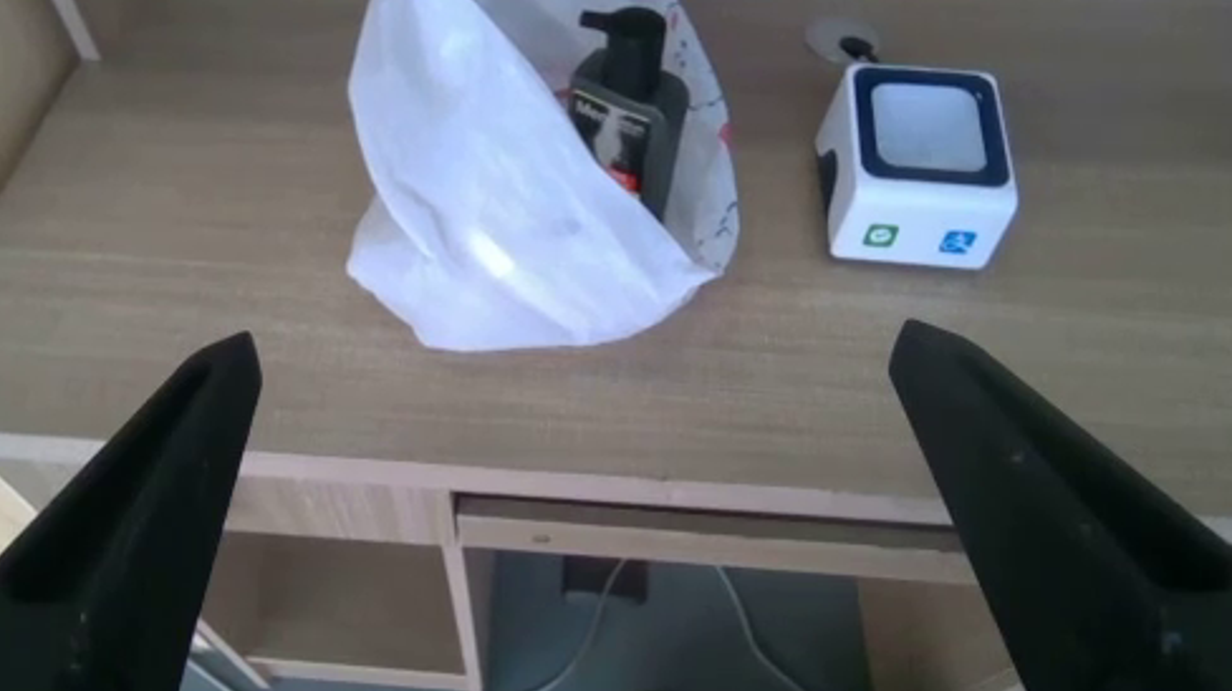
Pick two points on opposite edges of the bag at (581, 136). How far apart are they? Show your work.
Actual span ~ 21.3 cm
Edge pixels: (359, 136), (725, 136)
Span in the image = 725 - 359 = 366 px
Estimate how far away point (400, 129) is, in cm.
43.7
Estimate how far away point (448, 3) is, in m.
0.410
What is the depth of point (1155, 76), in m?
0.603
